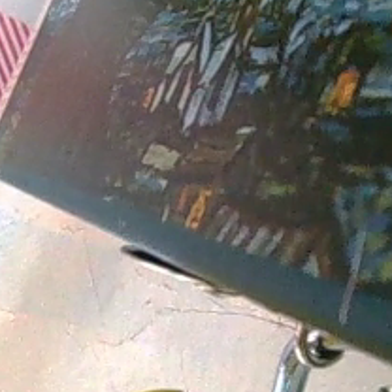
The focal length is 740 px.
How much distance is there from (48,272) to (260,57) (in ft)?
0.940

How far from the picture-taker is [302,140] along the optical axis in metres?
0.068

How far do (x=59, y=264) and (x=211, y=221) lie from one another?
0.895 ft

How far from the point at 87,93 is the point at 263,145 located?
0.155ft

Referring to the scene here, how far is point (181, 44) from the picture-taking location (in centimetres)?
9.3

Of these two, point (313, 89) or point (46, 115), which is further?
point (46, 115)

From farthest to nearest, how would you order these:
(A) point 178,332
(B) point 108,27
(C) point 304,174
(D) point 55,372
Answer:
(D) point 55,372
(A) point 178,332
(B) point 108,27
(C) point 304,174

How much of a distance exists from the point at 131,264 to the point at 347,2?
208 millimetres

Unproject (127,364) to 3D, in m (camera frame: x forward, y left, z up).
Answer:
(0.241, 0.021, -0.053)

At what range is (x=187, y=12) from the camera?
0.309ft

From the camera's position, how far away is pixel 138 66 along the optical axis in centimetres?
10.1

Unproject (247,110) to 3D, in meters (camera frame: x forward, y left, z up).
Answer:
(0.077, -0.005, 0.009)

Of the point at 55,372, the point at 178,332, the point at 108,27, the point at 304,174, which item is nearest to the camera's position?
the point at 304,174

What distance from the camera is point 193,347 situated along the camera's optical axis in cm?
20.8

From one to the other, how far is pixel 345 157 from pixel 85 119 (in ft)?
0.186

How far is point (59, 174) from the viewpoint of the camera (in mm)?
114

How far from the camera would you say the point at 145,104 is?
0.096m

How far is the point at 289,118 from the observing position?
0.232ft

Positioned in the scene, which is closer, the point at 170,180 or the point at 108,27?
the point at 170,180

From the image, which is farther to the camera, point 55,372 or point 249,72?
point 55,372

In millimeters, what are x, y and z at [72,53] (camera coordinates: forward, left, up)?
(125, 20, 24)

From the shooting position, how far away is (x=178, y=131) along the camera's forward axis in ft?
0.287

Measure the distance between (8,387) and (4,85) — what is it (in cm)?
43.5
